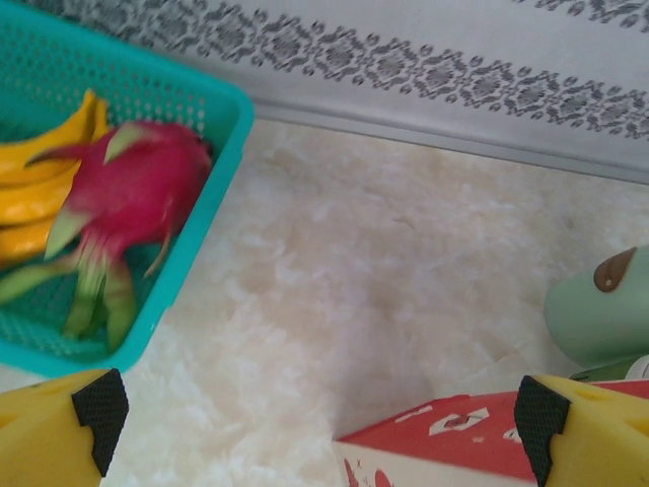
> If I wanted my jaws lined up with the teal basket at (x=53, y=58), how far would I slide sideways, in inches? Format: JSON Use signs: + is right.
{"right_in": -10}
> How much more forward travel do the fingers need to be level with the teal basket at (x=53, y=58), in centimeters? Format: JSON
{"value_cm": 33}
